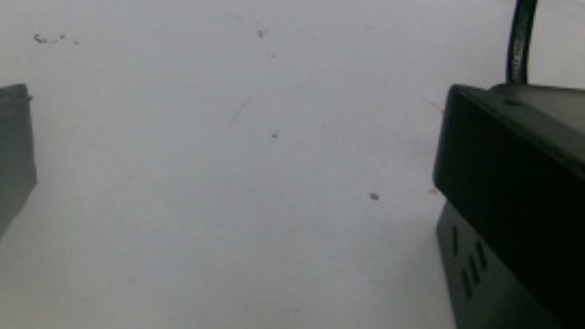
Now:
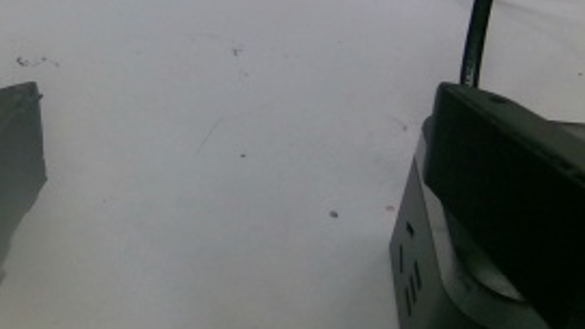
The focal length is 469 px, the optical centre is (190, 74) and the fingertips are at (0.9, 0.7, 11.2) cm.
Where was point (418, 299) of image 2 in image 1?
[482, 281]
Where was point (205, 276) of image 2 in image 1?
[239, 257]
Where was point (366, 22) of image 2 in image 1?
[396, 8]
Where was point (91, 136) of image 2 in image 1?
[113, 114]
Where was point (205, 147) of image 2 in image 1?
[233, 127]
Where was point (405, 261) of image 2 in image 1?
[461, 242]
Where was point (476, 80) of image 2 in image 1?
[524, 65]
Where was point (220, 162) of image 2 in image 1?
[250, 142]
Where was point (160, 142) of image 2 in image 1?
[186, 122]
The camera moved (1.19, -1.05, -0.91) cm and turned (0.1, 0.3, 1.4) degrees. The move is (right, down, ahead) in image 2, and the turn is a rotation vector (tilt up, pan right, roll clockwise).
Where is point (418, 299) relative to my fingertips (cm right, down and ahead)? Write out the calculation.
Same point in image 1: (482, 281)
Lens distortion: small
Corrected for the turn = (482, 281) rotated by (-0.1, -0.3, -1.4) degrees = (484, 274)
Parallax in x = 484 − 418 = 66 px
Pixels from centre = 484 − 190 = 294 px
Depth = (focal length × move right − pixels from centre × move ahead) ÷ parallax = (469 × 1.19 − 294 × (-0.91)) ÷ 66 = (558.11 − (-267.54)) ÷ 66 = 825.65 ÷ 66 = 12.5 cm
Right of the camera = (x − centre x) × depth ÷ focal length = (418 − 190) × 12.5 ÷ 469 = 6.1 cm
Down from the camera = (y − centre y) × depth ÷ focal length = (299 − 74) × 12.5 ÷ 469 = 6.0 cm
From the fingertips = (right, down, depth) − fingertips = (6.1, 6.0, 12.5) − (0.9, 0.7, 11.2) = (5.2, 5.3, 1.3) cm
Is that point where the fingertips would close? no
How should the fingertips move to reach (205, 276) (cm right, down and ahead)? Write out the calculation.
Same point in image 1: (239, 257)
Lens distortion: small
Corrected for the turn = (239, 257) rotated by (-0.1, -0.3, -1.4) degrees = (241, 257)
Parallax in x = 241 − 205 = 36 px
Pixels from centre = 241 − 190 = 51 px
Depth = (focal length × move right − pixels from centre × move ahead) ÷ parallax = (469 × 1.19 − 51 × (-0.91)) ÷ 36 = (558.11 − (-46.41)) ÷ 36 = 604.52 ÷ 36 = 16.8 cm
Right of the camera = (x − centre x) × depth ÷ focal length = (205 − 190) × 16.8 ÷ 469 = 0.5 cm
Down from the camera = (y − centre y) × depth ÷ focal length = (276 − 74) × 16.8 ÷ 469 = 7.2 cm
From the fingertips = (right, down, depth) − fingertips = (0.5, 7.2, 16.8) − (0.9, 0.7, 11.2) = (-0.4, 6.5, 5.6) cm
Is that point where the fingertips would close? no
